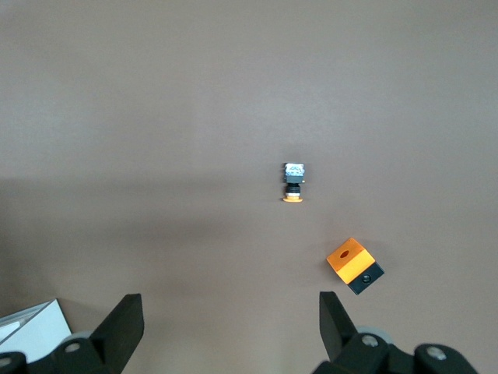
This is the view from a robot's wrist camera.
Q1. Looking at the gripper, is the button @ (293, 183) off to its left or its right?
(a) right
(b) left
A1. a

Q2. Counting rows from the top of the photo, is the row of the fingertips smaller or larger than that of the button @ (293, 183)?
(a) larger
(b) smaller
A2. a

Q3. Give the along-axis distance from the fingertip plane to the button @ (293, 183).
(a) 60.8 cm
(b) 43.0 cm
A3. b

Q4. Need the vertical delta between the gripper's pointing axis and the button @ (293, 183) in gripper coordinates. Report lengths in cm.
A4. up by 1.9 cm

